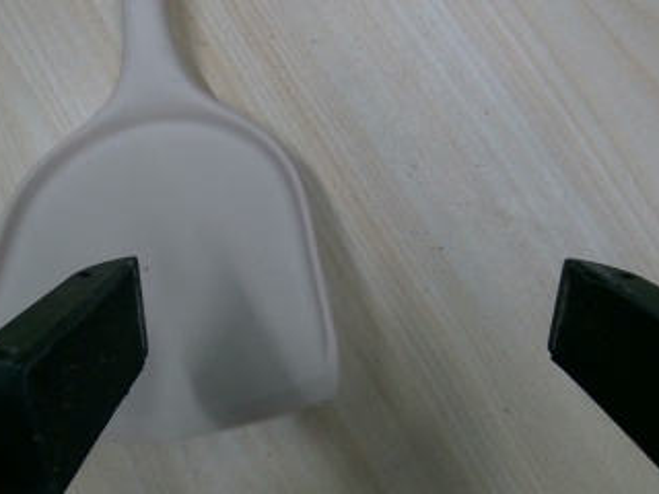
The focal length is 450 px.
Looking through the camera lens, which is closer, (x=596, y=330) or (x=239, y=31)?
(x=596, y=330)

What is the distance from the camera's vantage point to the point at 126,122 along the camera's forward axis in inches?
5.78

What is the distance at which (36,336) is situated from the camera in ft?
0.203

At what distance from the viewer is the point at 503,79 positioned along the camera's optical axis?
153mm

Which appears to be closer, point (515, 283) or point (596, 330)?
point (596, 330)

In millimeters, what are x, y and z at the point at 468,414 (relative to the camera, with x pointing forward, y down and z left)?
(143, 53, -44)

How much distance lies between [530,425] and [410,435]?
0.123ft

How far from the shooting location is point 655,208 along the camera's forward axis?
14.9 centimetres

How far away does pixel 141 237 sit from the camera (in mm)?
145

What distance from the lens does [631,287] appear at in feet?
0.263

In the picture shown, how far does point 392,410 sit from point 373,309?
32mm

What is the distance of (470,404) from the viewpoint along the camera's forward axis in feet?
0.469

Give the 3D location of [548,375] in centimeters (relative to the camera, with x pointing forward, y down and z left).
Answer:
(14.4, 4.1, -6.9)

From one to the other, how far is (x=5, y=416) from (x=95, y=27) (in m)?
0.141

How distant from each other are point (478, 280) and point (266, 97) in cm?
9.2

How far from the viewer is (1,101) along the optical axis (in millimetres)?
148

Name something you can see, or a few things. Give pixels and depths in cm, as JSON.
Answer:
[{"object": "blade", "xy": [182, 278], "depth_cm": 14.4}]

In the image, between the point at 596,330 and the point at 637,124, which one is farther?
the point at 637,124
